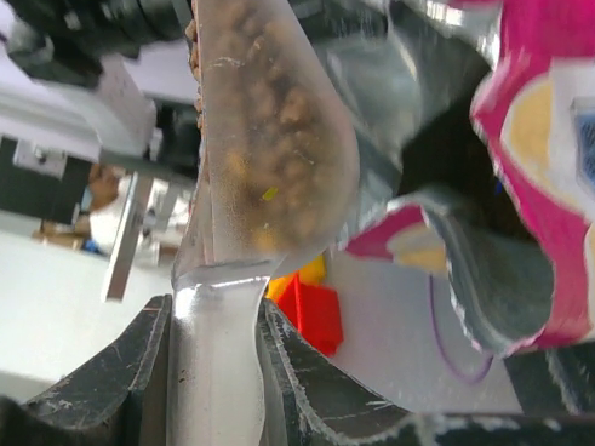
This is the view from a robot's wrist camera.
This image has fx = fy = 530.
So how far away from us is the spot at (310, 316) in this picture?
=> About 32.5 inches.
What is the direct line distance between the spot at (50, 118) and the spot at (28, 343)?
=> Close to 86.0 inches.
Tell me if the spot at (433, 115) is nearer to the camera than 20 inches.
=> yes
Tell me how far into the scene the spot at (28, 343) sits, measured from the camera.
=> That's 103.1 inches.
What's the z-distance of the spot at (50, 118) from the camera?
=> Around 34.1 inches.
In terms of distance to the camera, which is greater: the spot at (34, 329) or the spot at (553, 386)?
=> It would be the spot at (34, 329).
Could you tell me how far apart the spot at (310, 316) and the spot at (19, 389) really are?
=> Around 95.0 inches.
